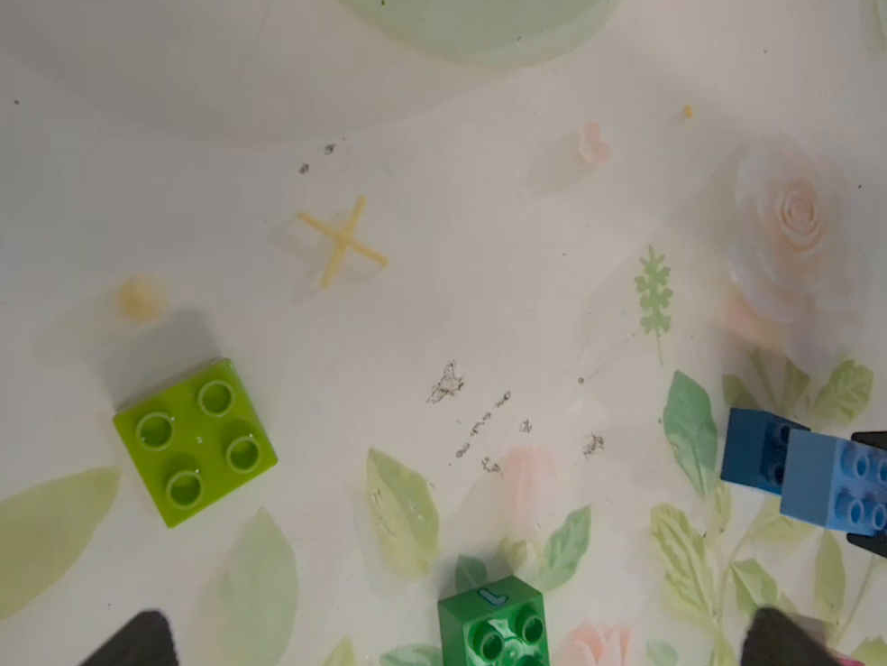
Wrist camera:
(1) The lime square brick seen at (192, 440) and the small dark blue brick seen at (751, 449): which one is farther from the gripper's fingertips? Format: JSON
Solution: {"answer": "small dark blue brick"}
(2) Which way along the image's horizontal axis does the square green plastic brick seen at (494, 657) need to go to meet the small dark blue brick seen at (751, 449)? Reply with left or right. Format: JSON
Solution: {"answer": "right"}
(3) Using the square green plastic brick seen at (494, 657) as the anchor, which vertical direction in the image is the small dark blue brick seen at (751, 449)? Answer up or down. Format: JSON
Solution: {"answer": "up"}
